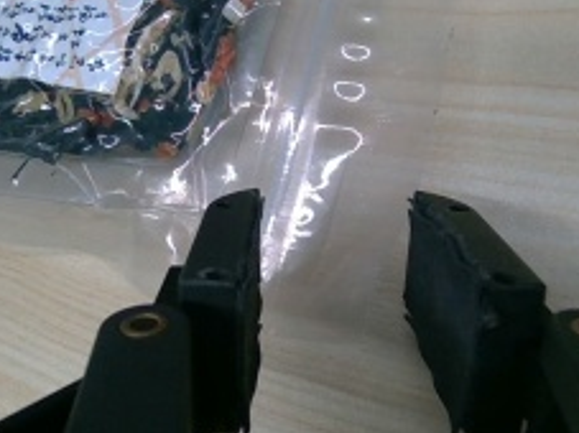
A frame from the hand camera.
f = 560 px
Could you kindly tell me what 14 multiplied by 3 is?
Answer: 14 multiplied by 3 is 42.
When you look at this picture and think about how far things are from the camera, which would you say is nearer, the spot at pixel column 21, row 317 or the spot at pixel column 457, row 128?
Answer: the spot at pixel column 457, row 128
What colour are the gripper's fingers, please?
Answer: Black.
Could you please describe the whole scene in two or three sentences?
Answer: A clear plastic bag or wrapper lies on a pale wood-grain surface, with a patterned item and a piece with handwriting-like marks visible at the upper left. Two gripper fingers reach in from the bottom of the view, with a gap between them. Bright reflections shine off the plastic.
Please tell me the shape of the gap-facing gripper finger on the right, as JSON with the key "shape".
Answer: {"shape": "blocky, roughly rectangular"}
